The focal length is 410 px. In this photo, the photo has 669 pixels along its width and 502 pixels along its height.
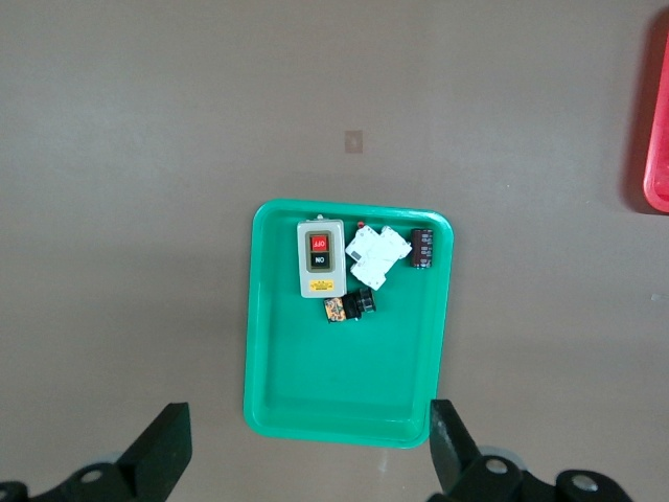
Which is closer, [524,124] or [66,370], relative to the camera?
[524,124]

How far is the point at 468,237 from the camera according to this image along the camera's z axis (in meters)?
0.553

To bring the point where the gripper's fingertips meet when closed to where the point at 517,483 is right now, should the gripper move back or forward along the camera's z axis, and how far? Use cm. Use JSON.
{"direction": "back", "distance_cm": 6.7}

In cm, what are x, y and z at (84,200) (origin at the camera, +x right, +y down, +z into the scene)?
(-35.7, -7.8, 56.5)

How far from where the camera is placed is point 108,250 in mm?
573

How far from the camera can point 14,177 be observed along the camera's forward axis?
1.853 feet

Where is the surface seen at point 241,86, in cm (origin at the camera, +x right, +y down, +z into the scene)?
(-12.8, -22.6, 53.8)

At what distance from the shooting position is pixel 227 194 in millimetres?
557

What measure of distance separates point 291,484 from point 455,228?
0.451 meters

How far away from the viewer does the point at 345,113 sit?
0.538 meters

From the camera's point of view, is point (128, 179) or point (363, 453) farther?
point (363, 453)

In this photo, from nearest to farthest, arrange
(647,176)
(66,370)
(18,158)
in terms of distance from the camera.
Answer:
1. (647,176)
2. (18,158)
3. (66,370)

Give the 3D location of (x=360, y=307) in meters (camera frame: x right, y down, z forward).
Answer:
(0.030, 0.070, 0.539)

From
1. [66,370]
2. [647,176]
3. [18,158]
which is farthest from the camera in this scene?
[66,370]

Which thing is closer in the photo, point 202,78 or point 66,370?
point 202,78

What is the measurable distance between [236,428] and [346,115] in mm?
476

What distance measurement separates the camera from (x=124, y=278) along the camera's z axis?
0.577 m

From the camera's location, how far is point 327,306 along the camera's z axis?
0.543 metres

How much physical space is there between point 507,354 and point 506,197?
22.0cm

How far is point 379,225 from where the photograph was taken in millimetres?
548

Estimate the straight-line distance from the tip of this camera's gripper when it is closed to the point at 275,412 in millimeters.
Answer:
461

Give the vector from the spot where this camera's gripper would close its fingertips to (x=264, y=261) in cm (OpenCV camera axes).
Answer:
(-8.7, -5.4, 38.0)

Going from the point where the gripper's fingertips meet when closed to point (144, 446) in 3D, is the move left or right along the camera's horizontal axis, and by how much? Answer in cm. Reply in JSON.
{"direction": "left", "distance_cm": 4.6}

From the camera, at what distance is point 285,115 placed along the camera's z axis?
54.1 cm

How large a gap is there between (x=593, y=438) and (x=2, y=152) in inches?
36.76

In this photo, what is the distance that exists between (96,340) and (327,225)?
1.271 feet

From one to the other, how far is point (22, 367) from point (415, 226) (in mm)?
614
